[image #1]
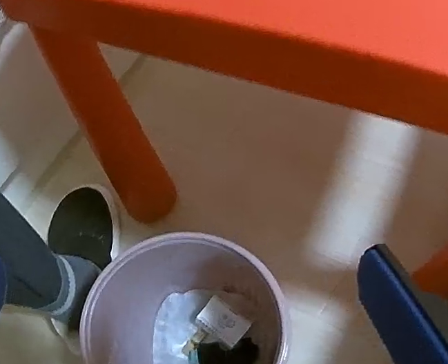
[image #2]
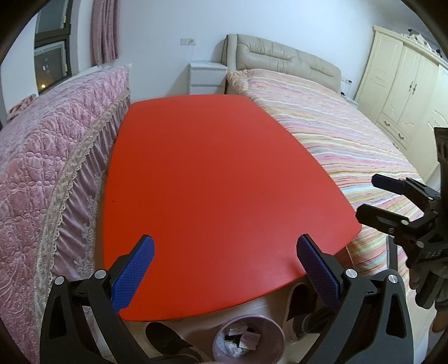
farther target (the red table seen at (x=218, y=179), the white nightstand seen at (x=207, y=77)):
white nightstand
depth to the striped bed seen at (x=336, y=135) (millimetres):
768
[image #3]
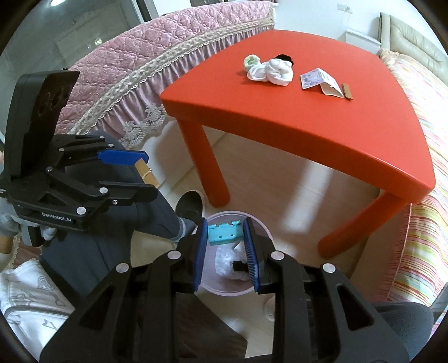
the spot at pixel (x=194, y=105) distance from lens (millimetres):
254
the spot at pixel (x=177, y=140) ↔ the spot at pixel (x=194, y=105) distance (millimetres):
381
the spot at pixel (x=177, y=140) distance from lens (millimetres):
612
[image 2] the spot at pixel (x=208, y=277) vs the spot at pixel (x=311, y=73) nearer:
spot at pixel (x=208, y=277)
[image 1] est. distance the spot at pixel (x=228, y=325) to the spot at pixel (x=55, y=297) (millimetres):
226
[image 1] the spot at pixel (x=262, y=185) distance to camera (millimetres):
691
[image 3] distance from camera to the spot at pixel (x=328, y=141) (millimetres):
171
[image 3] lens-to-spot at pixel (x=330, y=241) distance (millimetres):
440
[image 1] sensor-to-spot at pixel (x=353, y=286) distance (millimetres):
602
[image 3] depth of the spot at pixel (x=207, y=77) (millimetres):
299
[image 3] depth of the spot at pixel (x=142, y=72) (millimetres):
348
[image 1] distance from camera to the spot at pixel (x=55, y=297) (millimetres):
472
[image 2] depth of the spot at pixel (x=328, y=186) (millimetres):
382
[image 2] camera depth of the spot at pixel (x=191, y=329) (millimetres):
486
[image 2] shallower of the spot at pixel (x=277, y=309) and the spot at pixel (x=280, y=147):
spot at pixel (x=280, y=147)
